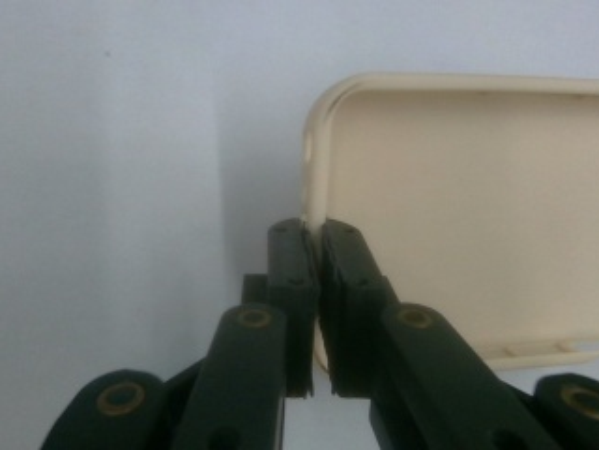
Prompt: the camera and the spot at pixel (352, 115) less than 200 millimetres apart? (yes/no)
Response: Yes

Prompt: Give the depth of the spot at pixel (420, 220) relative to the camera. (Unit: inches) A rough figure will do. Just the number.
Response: 6

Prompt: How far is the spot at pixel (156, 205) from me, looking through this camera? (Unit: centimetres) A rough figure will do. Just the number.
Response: 13

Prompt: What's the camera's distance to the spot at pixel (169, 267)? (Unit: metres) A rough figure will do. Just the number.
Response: 0.13

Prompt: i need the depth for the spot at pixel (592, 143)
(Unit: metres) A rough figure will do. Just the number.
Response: 0.16

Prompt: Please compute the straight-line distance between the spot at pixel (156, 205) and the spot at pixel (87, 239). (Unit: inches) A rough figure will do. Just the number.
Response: 1

